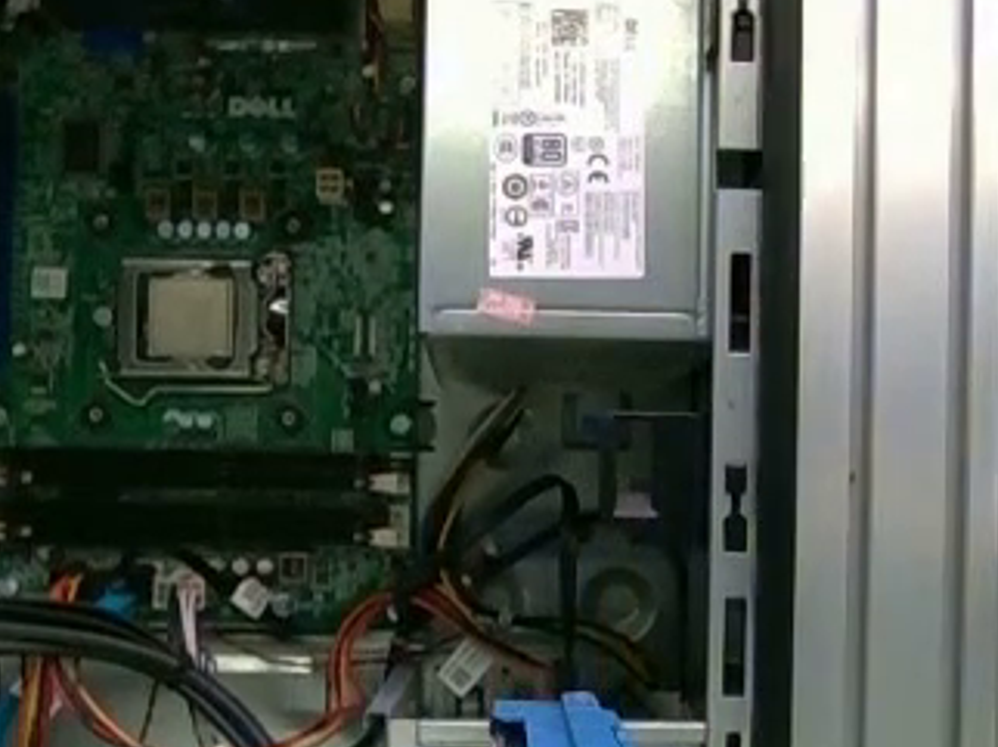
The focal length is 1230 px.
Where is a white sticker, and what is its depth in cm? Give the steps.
Pixel: (565, 144)
Endpoints: (567, 7), (567, 277)
Apparent span = 277 − 7 = 270 px
True span ≈ 7.5 cm
Depth = focal length × true span ÷ apparent span = 1230 × 7.5 ÷ 270 = 34.2 cm
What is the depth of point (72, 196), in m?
0.470
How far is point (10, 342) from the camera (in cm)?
46.8
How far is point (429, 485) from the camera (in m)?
0.478
